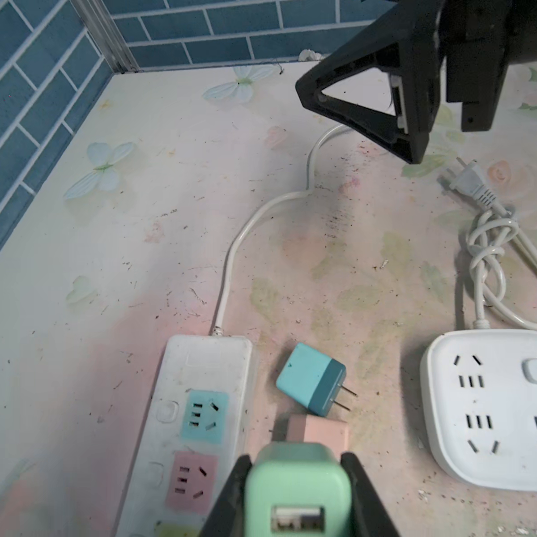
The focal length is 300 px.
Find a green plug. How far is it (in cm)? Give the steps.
Pixel: (298, 483)
Edge pixels: (245, 489), (351, 489)
Span in the image = 351 - 245 = 106 px
True span ≈ 2.6 cm
Depth = focal length · true span / span in the image = 300 · 2.6 / 106 = 7.4 cm
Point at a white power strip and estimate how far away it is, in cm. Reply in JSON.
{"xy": [513, 435], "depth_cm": 19.8}
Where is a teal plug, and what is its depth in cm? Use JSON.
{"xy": [310, 379], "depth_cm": 23.8}
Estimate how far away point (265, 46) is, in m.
0.529
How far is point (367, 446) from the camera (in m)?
0.237
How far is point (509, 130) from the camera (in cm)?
34.4
